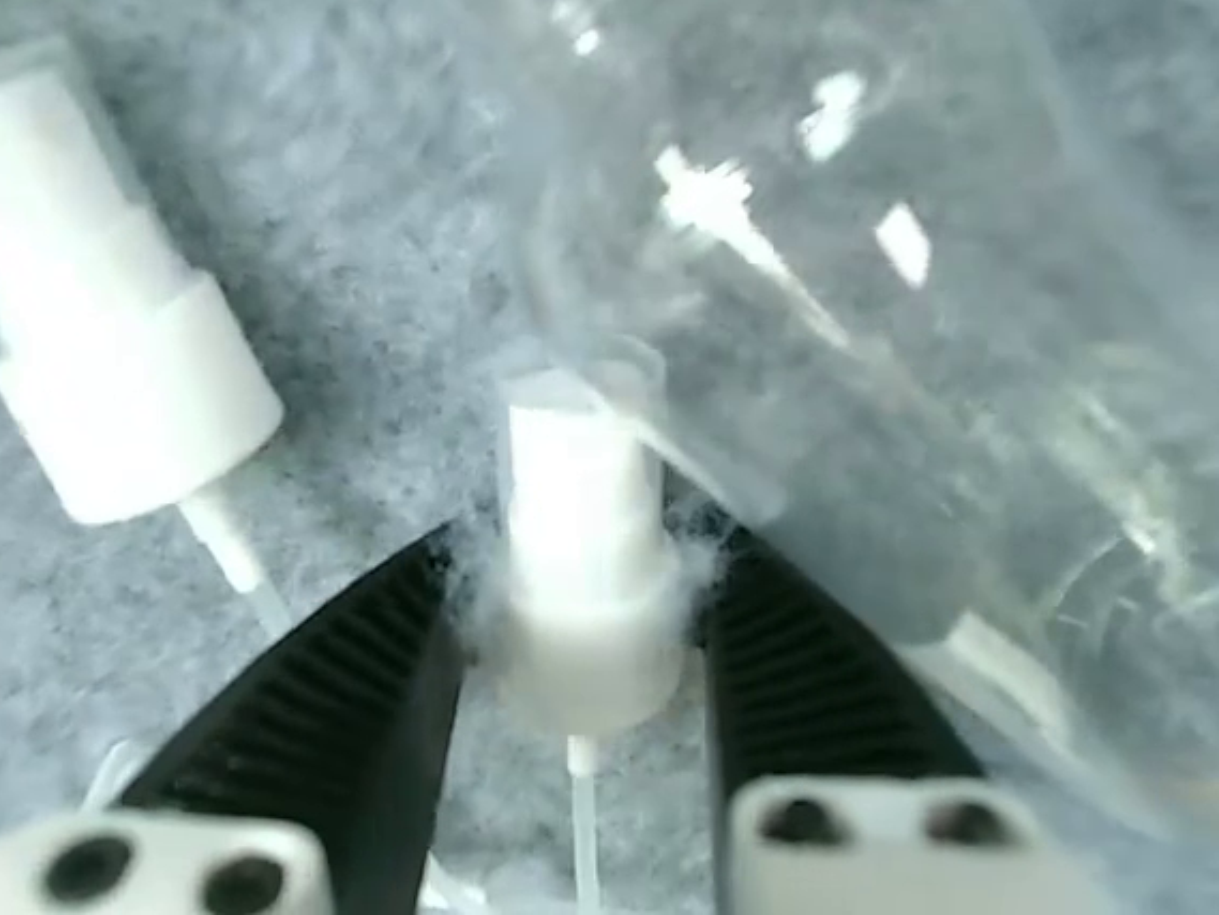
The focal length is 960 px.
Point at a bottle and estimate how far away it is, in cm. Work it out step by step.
Pixel: (806, 176)
Edges: (698, 483), (1059, 90)
Span in pixels = √((1059 − 698)² + (483 − 90)²) = 534 px
Actual span ≈ 5.4 cm
Depth = focal length × actual span ÷ span in pixels = 960 × 5.4 ÷ 534 = 9.7 cm
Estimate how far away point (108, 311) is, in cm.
8.9
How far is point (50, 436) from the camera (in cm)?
9.2
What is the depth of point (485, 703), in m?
0.138
